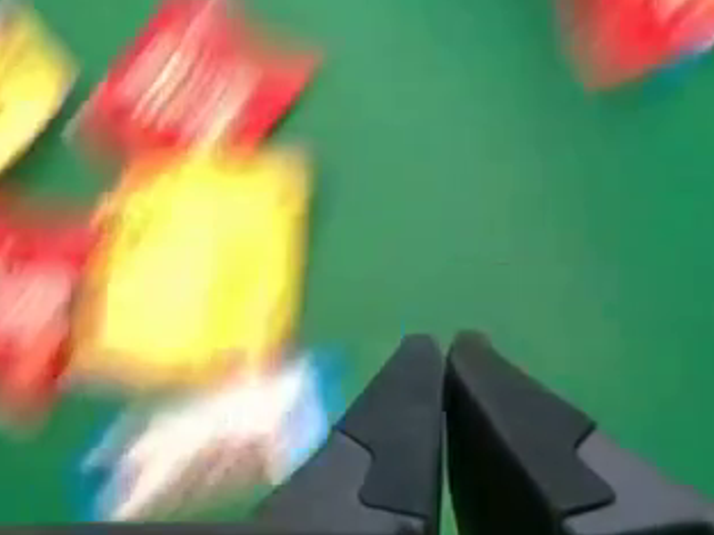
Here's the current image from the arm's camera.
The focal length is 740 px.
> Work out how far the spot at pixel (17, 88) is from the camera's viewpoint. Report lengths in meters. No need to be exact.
About 0.32m
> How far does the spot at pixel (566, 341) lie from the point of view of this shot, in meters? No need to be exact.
About 0.22m
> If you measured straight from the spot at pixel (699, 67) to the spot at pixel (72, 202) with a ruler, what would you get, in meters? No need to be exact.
About 0.24m
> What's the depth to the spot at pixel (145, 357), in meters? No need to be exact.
About 0.27m
